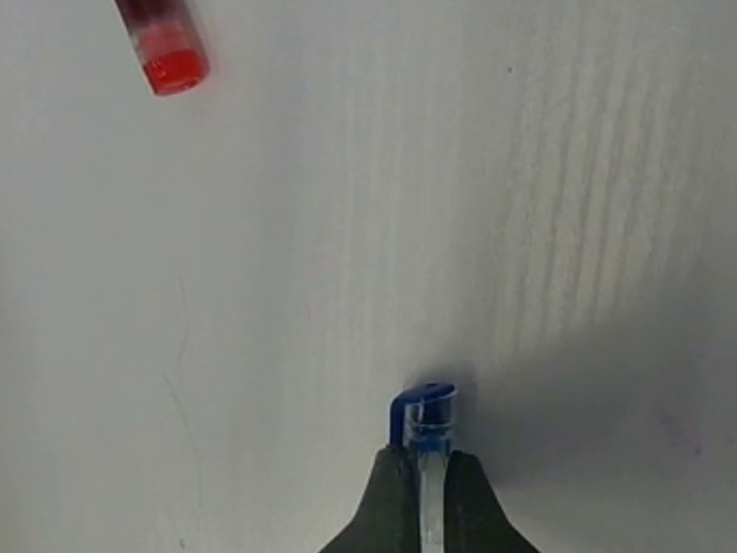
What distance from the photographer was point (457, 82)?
0.130 metres

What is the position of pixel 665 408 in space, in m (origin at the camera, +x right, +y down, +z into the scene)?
(0.045, 0.020, 0.123)

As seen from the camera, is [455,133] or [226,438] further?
[226,438]

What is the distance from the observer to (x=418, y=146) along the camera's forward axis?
13.7 centimetres

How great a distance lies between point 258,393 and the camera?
0.173 metres

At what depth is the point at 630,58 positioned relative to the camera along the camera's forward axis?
114mm

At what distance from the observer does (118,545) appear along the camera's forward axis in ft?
0.718

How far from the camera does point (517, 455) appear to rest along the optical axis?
0.141 m

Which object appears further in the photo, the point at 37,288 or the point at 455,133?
the point at 37,288

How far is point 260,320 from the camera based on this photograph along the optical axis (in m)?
0.167

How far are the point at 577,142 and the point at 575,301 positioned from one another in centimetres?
2.4

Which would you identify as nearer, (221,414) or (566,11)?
(566,11)

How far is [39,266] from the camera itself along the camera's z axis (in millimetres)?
203

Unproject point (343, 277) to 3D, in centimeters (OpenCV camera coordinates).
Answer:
(-0.4, 0.0, 15.2)

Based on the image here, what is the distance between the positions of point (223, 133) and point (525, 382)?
0.072m

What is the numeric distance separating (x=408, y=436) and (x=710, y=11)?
0.081 meters

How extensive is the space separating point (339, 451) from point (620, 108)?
0.086 m

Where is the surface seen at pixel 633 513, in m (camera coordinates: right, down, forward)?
(0.043, 0.039, 0.131)

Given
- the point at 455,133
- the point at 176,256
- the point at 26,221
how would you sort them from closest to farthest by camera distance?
the point at 455,133 → the point at 176,256 → the point at 26,221

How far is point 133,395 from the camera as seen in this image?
19.7 centimetres

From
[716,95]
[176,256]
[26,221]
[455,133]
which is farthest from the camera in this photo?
[26,221]

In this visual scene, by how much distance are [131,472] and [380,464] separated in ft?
0.298
